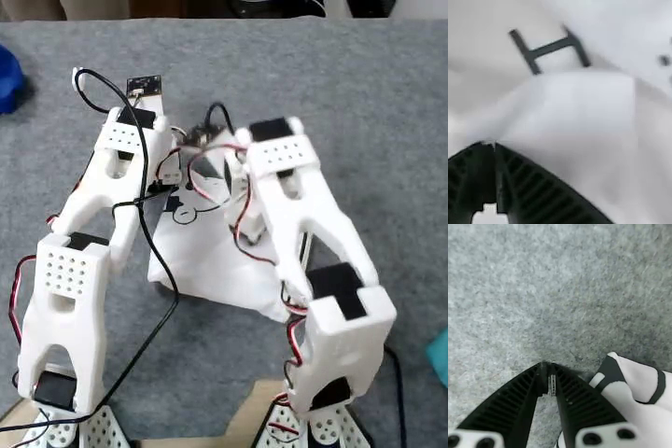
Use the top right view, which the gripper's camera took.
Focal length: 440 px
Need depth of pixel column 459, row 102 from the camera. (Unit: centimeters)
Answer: ~13.8cm
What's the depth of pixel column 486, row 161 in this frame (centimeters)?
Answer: ~12.6cm
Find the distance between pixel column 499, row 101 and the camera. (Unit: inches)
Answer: ~5.4in
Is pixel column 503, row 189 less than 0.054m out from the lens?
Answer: no
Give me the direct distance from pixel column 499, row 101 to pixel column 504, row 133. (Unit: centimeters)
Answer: ~1.0cm
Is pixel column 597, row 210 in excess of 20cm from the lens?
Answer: no
